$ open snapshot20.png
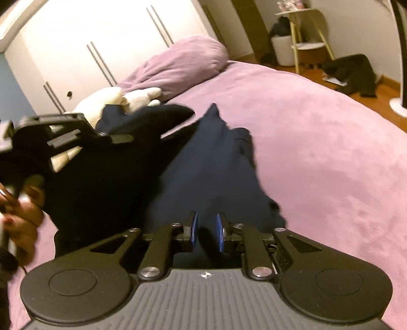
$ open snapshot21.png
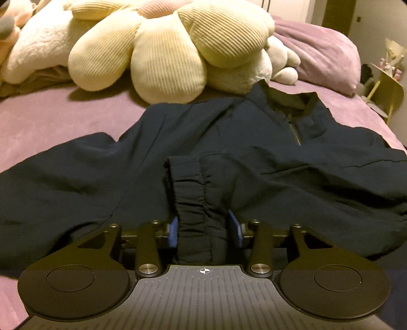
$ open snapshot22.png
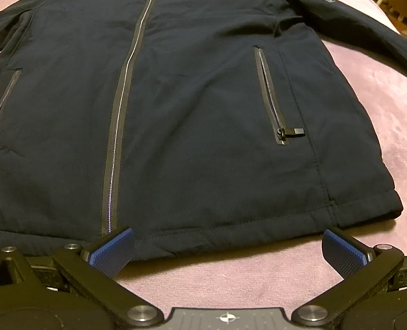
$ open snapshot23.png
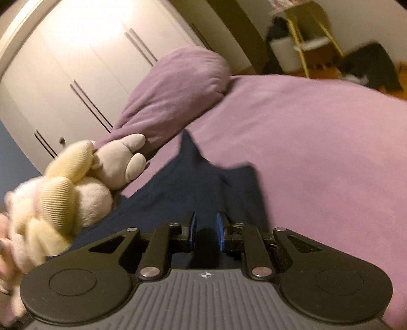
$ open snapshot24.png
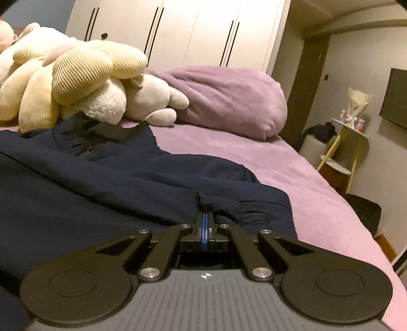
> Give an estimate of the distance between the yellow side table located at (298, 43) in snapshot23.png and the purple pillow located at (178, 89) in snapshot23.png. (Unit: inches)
55.2
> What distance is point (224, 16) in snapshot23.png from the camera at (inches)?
97.5
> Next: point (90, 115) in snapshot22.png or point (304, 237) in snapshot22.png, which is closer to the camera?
point (304, 237) in snapshot22.png
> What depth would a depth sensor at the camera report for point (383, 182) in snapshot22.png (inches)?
10.6
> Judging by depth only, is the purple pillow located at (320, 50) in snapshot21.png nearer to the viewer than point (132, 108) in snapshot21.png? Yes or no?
No.
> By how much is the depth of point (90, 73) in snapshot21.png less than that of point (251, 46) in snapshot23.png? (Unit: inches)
89.7
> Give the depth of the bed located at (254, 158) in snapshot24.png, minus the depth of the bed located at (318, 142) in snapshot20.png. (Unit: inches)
7.2
